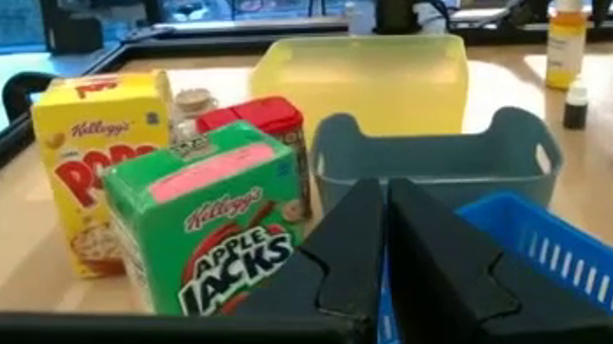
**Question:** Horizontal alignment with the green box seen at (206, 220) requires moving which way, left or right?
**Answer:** From what I can see, left.

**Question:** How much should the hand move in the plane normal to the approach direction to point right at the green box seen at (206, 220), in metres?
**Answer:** You'd move 0.060 m left and 0.068 m down.

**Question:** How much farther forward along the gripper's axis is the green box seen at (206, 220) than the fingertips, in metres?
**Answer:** 0.105 m in the pointing direction.

